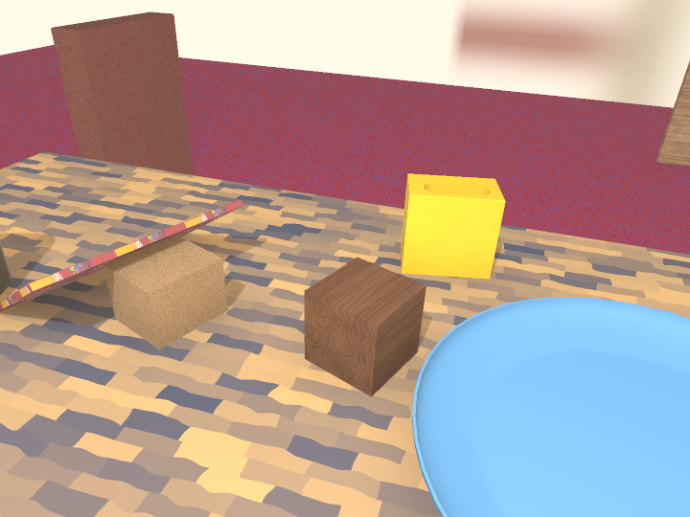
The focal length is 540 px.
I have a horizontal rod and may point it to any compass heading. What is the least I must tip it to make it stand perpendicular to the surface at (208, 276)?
0 degrees.

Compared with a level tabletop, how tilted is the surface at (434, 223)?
90 degrees.

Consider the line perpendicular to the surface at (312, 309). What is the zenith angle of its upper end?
90 degrees.

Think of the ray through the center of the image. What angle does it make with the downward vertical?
60 degrees.

